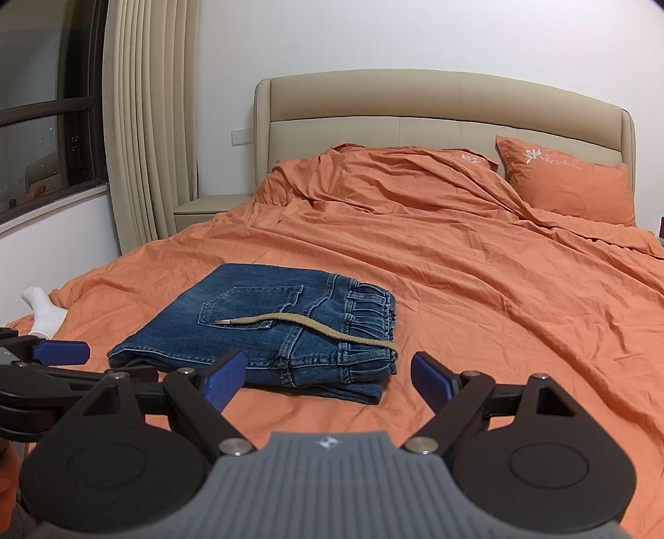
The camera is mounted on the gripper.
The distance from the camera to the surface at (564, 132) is 1030 millimetres.
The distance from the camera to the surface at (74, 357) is 167 millimetres.
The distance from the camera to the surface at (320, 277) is 477 millimetres.
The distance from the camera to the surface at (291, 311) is 403 millimetres.
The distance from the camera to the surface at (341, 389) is 317 millimetres.
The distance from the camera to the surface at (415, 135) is 1222 millimetres.
